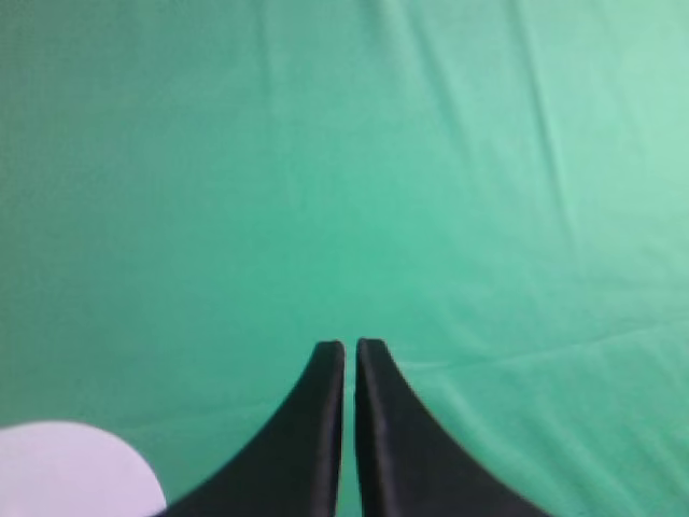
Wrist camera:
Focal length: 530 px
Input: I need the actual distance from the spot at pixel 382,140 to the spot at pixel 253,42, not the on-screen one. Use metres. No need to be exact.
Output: approx. 0.11 m
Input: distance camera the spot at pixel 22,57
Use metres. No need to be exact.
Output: approx. 0.29 m
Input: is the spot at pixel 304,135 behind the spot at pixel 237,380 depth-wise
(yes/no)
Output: yes
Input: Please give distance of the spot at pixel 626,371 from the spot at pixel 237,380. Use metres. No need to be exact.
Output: approx. 0.28 m
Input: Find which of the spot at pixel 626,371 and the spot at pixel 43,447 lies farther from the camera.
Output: the spot at pixel 626,371
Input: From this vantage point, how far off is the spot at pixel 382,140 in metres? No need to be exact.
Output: approx. 0.36 m
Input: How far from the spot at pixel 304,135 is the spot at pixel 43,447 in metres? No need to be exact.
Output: approx. 0.22 m
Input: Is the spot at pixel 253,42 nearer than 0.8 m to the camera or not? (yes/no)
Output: yes
